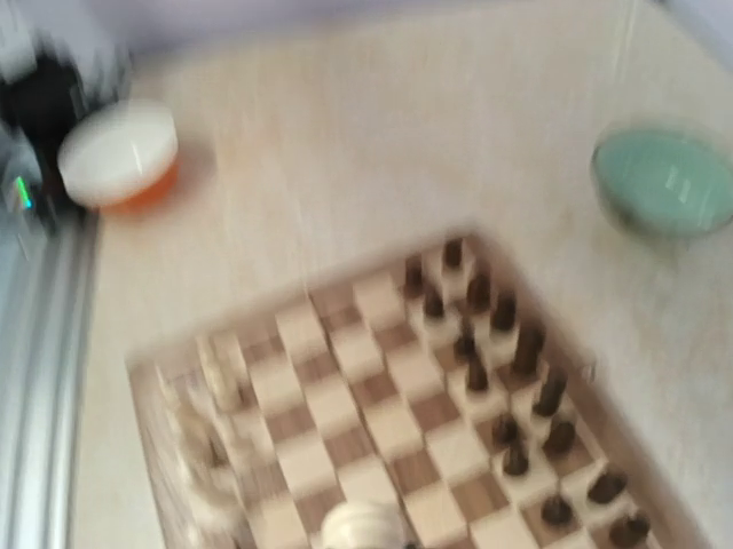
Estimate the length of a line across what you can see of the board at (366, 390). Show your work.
Physical size ≈ 32.0 cm
Opposite edges: (132, 390), (599, 390)
Size in the image = 599 − 132 = 467 px
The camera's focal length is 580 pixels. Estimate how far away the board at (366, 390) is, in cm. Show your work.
Depth = focal length × physical size ÷ size in the image = 580 × 32.0 ÷ 467 = 39.7 cm
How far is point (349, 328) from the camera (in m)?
0.407
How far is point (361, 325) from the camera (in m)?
0.408
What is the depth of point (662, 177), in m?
0.455
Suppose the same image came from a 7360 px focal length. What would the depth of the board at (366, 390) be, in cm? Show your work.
Depth = focal length × physical size ÷ size in the image = 7360 × 32.0 ÷ 467 = 504.3 cm
